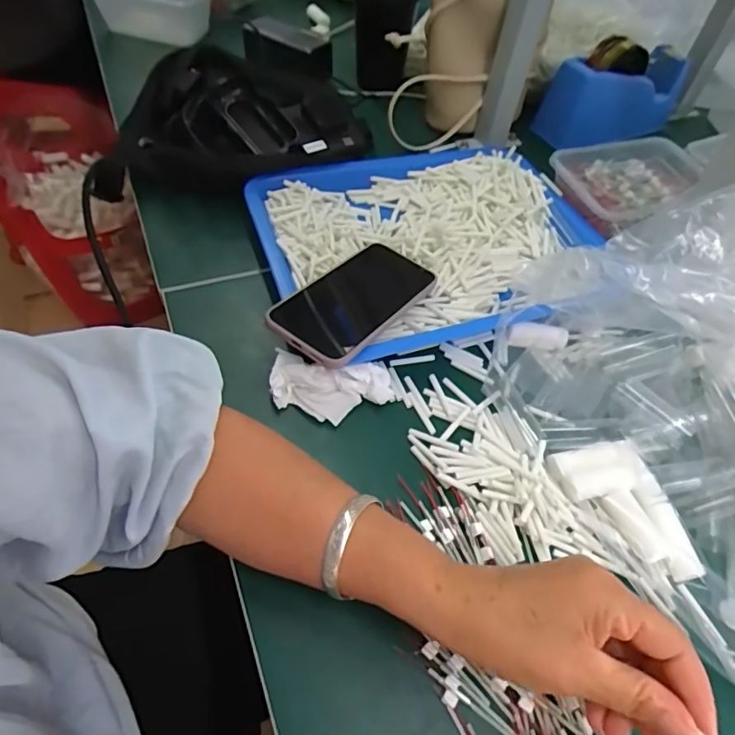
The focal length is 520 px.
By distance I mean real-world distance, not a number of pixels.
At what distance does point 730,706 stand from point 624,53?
2.153 feet

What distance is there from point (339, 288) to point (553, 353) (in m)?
0.191

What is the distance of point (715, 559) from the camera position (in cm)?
35.8

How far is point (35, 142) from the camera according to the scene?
3.676ft

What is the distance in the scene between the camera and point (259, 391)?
406 mm

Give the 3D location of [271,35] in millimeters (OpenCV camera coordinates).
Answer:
(-118, -408, 635)

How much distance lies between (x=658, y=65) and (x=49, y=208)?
3.545 ft

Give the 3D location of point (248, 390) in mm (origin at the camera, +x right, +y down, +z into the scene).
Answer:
(-94, 18, 407)

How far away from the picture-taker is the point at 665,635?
23.3 cm

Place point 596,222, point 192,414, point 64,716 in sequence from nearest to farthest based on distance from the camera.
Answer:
point 192,414 < point 64,716 < point 596,222

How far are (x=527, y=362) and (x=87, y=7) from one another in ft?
2.315

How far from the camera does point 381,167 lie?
1.767 ft

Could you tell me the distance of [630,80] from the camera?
0.623 m

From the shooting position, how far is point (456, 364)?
441 mm

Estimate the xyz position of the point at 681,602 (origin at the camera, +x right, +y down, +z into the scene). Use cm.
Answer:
(20.4, 15.3, 33.6)

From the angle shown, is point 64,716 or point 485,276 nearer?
point 64,716

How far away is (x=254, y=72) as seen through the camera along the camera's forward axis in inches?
21.29

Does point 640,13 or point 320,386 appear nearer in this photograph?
point 320,386

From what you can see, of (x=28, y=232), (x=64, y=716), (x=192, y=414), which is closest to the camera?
(x=192, y=414)

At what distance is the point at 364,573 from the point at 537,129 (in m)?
0.604

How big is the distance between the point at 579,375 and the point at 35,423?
15.03 inches

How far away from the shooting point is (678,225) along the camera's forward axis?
1.267 feet
